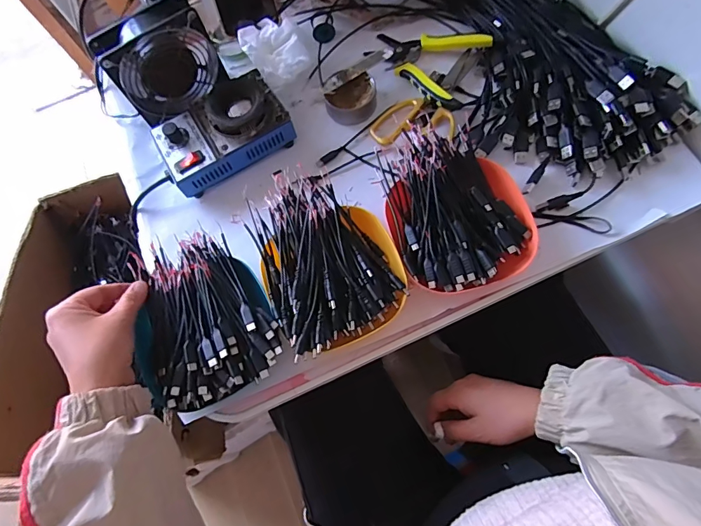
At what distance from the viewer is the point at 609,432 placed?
348 mm

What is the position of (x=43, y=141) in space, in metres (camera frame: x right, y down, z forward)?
(-0.859, -0.340, 1.213)

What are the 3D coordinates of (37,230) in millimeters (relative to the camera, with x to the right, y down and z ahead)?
(-514, -53, 712)

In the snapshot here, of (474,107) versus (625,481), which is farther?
(474,107)

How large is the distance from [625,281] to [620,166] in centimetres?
28.7

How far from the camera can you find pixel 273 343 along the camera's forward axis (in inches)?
16.07

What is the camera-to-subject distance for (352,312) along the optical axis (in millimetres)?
408

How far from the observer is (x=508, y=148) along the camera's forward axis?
48.5 centimetres

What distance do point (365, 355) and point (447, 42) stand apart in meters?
0.392

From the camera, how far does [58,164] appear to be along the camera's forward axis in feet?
3.919

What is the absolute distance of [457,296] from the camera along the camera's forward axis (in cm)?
43.0

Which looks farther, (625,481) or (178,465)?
(178,465)

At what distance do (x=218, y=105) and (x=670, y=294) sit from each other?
640 millimetres

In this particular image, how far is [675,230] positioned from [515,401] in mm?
323

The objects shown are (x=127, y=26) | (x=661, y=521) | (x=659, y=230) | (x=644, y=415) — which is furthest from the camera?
(x=659, y=230)

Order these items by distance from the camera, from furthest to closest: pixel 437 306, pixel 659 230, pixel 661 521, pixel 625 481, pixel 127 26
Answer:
pixel 659 230, pixel 127 26, pixel 437 306, pixel 625 481, pixel 661 521

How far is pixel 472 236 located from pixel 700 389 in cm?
22.7

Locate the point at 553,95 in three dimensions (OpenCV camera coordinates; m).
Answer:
(0.220, -0.182, 0.471)

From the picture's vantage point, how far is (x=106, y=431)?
309 millimetres

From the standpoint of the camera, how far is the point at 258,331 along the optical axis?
40.8 centimetres

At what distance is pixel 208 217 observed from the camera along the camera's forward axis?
0.509m

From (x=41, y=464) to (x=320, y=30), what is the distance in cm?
54.0

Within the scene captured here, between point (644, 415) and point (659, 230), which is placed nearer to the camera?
point (644, 415)
